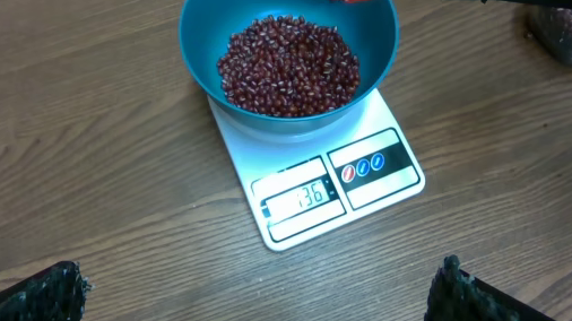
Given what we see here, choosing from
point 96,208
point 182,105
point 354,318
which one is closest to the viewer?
point 354,318

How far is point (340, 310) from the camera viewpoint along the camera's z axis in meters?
0.305

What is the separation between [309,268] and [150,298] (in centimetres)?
13.6

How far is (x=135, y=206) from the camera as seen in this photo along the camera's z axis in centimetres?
32.9

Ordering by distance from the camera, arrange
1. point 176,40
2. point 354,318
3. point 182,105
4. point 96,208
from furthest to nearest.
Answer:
point 176,40 → point 182,105 → point 96,208 → point 354,318

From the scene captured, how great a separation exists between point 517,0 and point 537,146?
0.189 m

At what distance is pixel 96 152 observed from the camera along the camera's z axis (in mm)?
346

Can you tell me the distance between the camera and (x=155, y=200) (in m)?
0.332

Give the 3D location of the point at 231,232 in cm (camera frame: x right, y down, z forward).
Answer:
(-4.9, 6.3, 32.4)

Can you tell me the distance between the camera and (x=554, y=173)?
0.353 meters

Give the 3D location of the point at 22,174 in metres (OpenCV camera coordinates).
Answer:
(-0.254, 0.014, 0.336)

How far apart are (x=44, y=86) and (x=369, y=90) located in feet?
1.096

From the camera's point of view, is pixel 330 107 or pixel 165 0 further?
pixel 165 0

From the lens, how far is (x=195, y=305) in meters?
0.302

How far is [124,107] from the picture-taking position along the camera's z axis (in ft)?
1.193

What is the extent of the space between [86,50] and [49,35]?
0.052m

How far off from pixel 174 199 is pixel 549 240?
33.2 centimetres

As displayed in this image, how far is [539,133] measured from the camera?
0.367m

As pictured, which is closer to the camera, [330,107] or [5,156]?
[330,107]

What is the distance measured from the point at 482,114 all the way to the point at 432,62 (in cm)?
7.3

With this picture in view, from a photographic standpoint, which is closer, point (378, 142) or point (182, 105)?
point (378, 142)

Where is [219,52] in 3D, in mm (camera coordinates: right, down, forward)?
(-61, -99, 333)

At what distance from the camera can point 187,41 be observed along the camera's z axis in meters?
0.279
